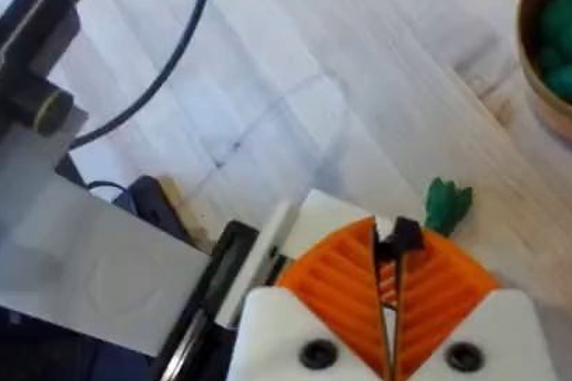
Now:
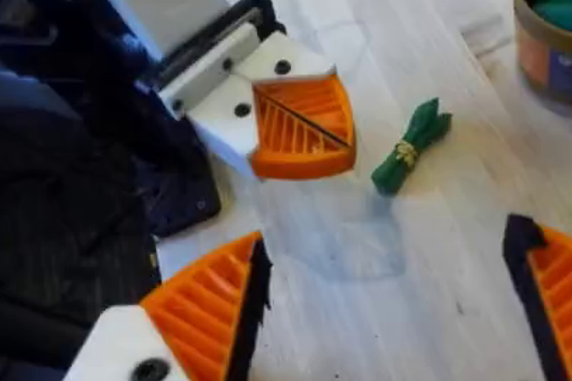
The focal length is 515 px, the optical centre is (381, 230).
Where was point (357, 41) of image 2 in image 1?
[336, 101]
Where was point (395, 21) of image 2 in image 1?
[372, 64]
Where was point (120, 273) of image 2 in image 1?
hidden
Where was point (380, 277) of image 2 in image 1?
out of view
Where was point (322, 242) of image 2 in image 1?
hidden
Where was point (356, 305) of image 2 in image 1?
out of view
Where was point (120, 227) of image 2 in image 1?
hidden
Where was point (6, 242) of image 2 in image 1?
hidden
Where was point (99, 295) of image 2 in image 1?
hidden
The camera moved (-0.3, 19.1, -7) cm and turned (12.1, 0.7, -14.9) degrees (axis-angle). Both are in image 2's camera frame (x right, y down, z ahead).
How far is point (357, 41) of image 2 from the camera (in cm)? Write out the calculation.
Same point in image 1: (336, 101)
Lens distortion: small
Without the rotation = (336, 101) rotated by (-12.1, -0.7, 14.9) degrees = (351, 203)
Parallax in y = 203 − 41 = 162 px
Pixels from centre = 203 − 230 = -27 px
Depth = (focal length × move down − pixels from centre × move ahead) / parallax = (515 × 19.1 − (-27) × (-7)) / 162 = (9836.5 − 189) / 162 = 9647.5 / 162 = 59.6 cm
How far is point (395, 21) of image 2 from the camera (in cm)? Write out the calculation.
Same point in image 1: (372, 64)
Lens distortion: small
Without the rotation = (372, 64) rotated by (-12.1, -0.7, 14.9) degrees = (394, 179)
Parallax in y = 179 − 21 = 158 px
Pixels from centre = 179 − 230 = -51 px
Depth = (focal length × move down − pixels from centre × move ahead) / parallax = (515 × 19.1 − (-51) × (-7)) / 158 = (9836.5 − 357) / 158 = 9479.5 / 158 = 60.0 cm
